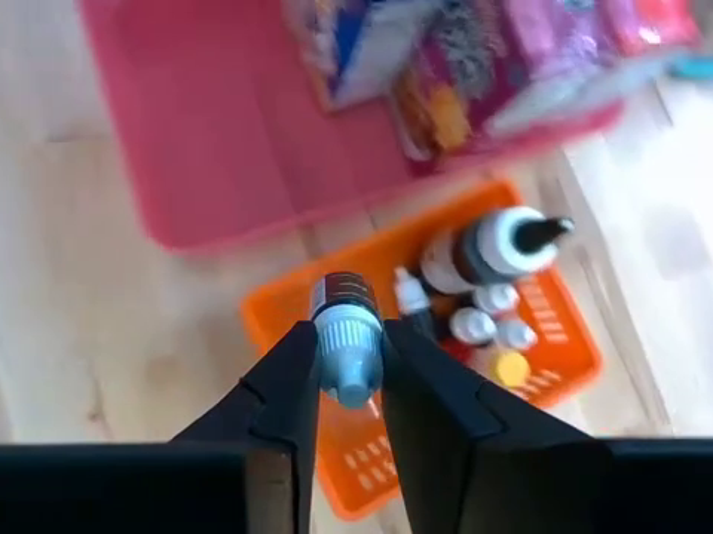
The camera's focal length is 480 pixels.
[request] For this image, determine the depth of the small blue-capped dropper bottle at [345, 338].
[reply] 10.3 centimeters
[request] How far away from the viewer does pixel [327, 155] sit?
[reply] 29.4 centimeters
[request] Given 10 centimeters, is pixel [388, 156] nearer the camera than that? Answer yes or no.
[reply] no
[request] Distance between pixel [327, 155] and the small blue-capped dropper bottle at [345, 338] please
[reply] 20.9 centimeters
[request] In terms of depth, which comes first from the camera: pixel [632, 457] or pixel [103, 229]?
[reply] pixel [632, 457]
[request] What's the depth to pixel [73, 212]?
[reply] 25.5 centimeters
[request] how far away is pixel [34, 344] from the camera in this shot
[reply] 24.2 centimeters
